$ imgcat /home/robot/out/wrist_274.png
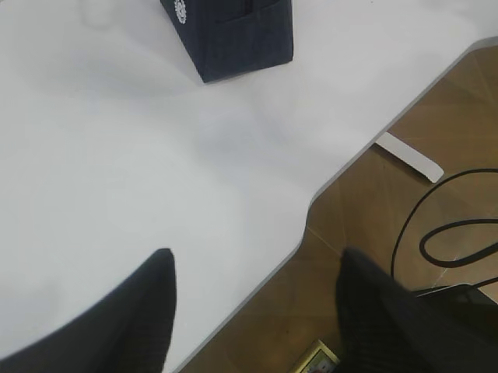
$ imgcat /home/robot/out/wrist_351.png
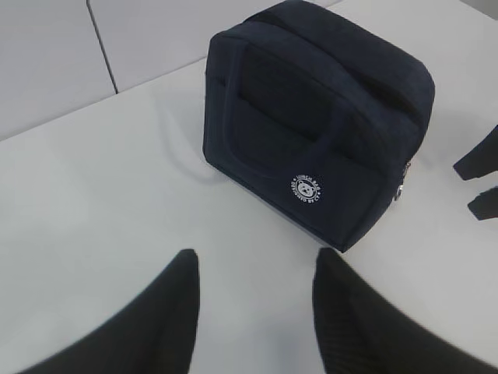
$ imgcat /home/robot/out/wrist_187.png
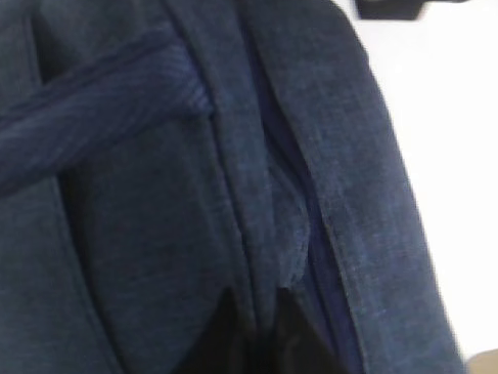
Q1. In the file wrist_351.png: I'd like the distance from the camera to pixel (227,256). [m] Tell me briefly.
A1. Along the camera's viewing axis, pixel (227,256) is 0.436 metres out.

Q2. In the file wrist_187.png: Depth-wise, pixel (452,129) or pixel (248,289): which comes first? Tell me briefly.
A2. Of pixel (452,129) and pixel (248,289), the lower depth value goes to pixel (248,289).

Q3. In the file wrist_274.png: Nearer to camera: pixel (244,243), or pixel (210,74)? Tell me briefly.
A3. Of the two, pixel (244,243) and pixel (210,74), the one nearest the camera is pixel (244,243).

